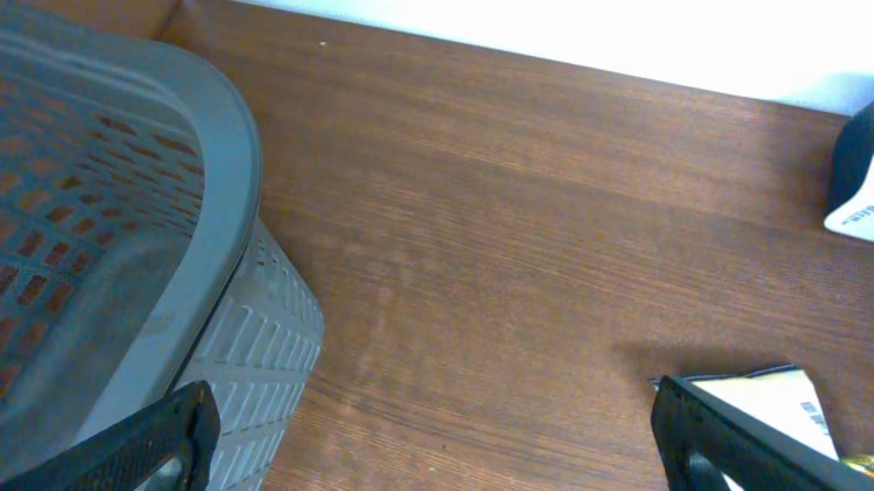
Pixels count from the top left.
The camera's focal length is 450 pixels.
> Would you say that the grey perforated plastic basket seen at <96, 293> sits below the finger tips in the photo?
no
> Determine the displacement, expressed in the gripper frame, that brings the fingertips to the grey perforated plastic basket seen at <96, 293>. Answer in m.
0.314 m to the left; 0.144 m down; 0.270 m forward
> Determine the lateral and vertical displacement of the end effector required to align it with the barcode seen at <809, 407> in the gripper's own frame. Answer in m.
0.297 m to the right; 0.198 m down
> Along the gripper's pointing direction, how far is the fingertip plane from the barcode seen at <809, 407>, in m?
about 0.189 m
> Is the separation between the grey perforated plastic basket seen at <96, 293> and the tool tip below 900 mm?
yes
